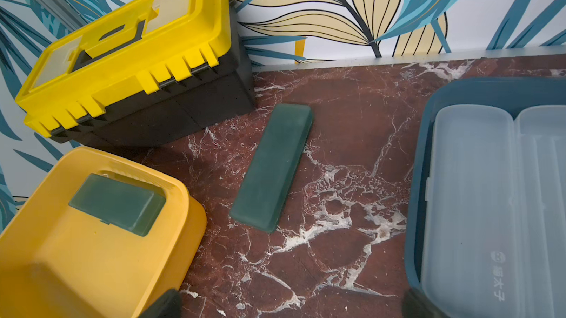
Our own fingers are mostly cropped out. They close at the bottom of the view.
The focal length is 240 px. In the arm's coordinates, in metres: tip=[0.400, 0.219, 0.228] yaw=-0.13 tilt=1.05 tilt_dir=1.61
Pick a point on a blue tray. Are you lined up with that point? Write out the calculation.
Blue tray: at (516, 93)
Spot straight below the gripper: (343, 316)
Offset right in the picture ≈ 0.216 m
Offset up in the picture ≈ 0.193 m
Picture right, in the arm's axes = (cos(yaw), sin(yaw)) = (cos(-0.13), sin(-0.13)) = (0.992, -0.130)
Picture up, in the arm's axes = (-sin(yaw), cos(yaw)) = (0.130, 0.992)
Move = offset right × picture right + offset up × picture up = 0.216 × (0.992, -0.130) + 0.193 × (0.130, 0.992) = (0.239, 0.163) m
Target = tip + move = (0.400, 0.219) + (0.239, 0.163) = (0.639, 0.382) m
Length of the move = √(0.239² + 0.163²) = 0.289 m
Lined up (within 0.02 m)? 0.289 ≥ 0.02, so no
